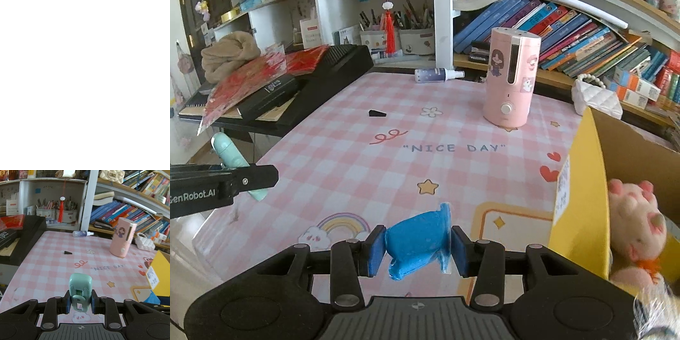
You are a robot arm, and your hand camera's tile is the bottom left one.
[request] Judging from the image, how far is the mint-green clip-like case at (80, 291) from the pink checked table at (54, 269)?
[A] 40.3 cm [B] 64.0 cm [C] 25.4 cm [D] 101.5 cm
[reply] [C]
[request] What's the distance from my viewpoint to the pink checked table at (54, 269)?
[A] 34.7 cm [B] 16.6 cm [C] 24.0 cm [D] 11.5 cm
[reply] [A]
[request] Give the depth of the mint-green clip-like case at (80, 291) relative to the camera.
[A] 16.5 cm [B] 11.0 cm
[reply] [B]
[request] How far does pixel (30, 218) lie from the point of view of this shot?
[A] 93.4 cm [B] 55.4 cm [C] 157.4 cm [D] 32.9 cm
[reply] [B]
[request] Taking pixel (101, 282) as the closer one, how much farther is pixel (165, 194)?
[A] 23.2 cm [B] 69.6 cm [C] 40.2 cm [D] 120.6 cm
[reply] [A]
